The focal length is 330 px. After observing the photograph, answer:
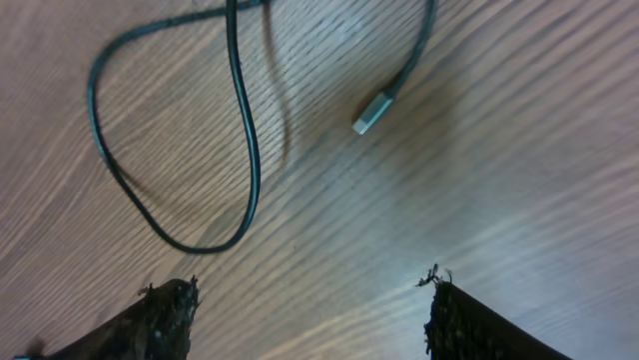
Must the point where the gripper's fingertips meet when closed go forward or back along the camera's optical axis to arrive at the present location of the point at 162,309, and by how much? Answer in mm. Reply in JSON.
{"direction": "back", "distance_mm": 21}

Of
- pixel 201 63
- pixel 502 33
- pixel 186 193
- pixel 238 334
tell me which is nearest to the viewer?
pixel 502 33

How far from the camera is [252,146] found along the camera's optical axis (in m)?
0.22

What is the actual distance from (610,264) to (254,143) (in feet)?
0.82

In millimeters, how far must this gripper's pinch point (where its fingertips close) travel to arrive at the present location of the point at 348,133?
135

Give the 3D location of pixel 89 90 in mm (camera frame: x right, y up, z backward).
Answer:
(-162, 62, -229)

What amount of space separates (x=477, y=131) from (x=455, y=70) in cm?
4.0

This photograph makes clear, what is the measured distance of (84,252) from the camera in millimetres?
278

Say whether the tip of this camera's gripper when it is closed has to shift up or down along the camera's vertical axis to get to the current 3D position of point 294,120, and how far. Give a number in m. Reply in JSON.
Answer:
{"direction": "up", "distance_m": 0.073}

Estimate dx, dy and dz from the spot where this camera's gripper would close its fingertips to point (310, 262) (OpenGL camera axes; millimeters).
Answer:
(-5, -29, -152)

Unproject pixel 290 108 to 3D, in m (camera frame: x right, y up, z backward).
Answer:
(-0.017, 0.045, -0.212)

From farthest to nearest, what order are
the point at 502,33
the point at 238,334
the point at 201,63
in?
the point at 238,334 > the point at 201,63 > the point at 502,33

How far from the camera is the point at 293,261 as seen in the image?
0.816 ft

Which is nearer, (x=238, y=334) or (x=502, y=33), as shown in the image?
(x=502, y=33)

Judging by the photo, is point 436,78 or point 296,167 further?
point 296,167

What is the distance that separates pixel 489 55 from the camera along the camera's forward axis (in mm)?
185

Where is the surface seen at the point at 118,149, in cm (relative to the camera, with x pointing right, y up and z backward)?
(-14.9, 2.1, -24.1)

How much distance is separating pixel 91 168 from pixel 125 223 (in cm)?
5.0

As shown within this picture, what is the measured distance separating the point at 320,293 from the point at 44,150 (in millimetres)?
244

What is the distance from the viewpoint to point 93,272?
284 millimetres

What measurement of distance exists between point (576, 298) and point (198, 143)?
28.6cm

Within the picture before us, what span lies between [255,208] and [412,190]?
0.11m

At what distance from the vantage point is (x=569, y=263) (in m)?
0.22

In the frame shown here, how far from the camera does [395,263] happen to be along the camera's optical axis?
0.774ft

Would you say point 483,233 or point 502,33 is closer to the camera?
point 502,33

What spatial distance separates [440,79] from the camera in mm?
193

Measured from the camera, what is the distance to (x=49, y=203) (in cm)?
26.7
